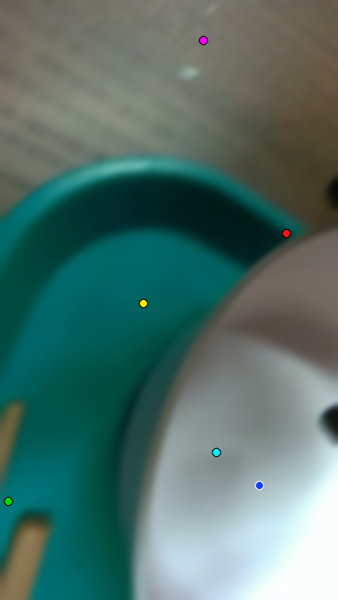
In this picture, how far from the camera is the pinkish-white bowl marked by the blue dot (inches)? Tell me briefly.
About 5 in from the camera.
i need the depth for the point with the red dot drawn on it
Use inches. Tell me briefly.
Roughly 4 in from the viewpoint.
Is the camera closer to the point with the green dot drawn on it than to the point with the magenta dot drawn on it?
yes
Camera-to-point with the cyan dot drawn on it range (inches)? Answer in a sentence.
That's 4 in.
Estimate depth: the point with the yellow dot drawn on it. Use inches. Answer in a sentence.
I'd estimate 4 in.
